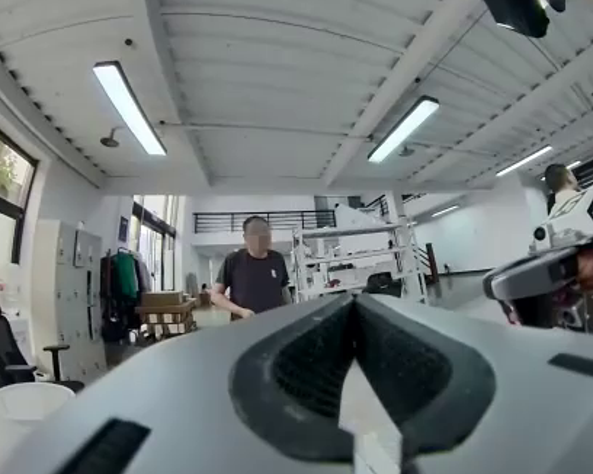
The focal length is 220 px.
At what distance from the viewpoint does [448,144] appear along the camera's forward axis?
2.783m

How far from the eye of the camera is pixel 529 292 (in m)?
0.138

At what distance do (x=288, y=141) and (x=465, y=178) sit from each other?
4609 millimetres

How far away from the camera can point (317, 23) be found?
1.102m

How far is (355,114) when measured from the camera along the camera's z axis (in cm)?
214.4

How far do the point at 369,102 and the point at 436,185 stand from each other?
3461 mm

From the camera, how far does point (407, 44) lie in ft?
3.867

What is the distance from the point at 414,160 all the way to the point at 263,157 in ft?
8.535

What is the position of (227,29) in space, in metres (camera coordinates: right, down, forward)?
(-0.582, -1.406, 1.150)

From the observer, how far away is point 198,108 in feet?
6.489

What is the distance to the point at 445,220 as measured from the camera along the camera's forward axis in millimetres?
5859

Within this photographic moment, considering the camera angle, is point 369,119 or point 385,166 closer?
point 369,119

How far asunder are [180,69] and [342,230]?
111.81 inches

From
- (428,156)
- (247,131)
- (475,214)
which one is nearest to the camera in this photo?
(247,131)

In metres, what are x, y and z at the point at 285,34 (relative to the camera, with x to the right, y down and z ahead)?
(-0.160, -1.438, 1.199)

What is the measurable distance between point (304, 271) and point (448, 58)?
118.61 inches

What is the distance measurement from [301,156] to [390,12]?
2254 mm

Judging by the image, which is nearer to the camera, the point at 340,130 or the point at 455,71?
the point at 455,71

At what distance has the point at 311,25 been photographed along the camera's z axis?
1.117 metres

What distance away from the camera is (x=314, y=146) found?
2820mm

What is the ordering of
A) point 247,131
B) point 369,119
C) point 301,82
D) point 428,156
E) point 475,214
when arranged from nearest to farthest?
point 301,82 → point 369,119 → point 247,131 → point 428,156 → point 475,214

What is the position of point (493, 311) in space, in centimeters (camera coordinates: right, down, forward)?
(327.7, 151.3, 289.8)

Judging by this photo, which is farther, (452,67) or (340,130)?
(340,130)
